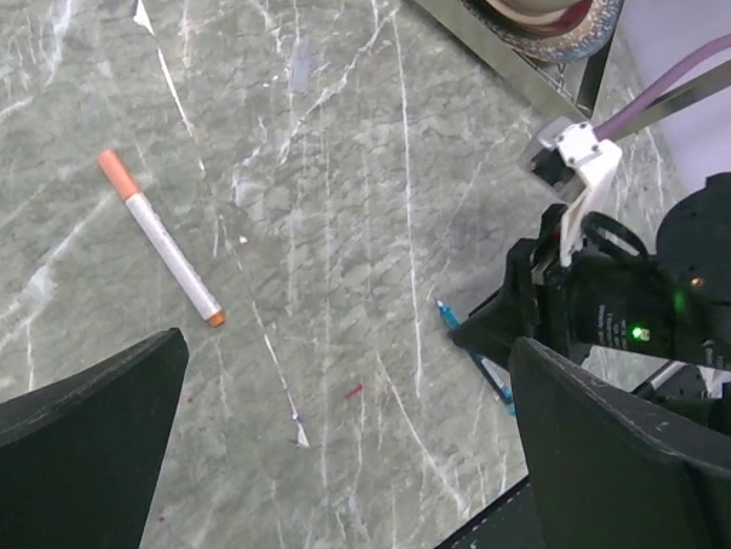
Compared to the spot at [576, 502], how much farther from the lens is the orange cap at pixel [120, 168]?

236 mm

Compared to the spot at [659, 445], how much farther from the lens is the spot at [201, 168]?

294 mm

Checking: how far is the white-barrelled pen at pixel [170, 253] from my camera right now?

341 mm

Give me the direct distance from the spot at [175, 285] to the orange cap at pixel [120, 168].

77 mm

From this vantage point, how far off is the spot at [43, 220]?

315 mm

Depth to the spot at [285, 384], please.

370 mm

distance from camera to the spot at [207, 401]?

341 mm

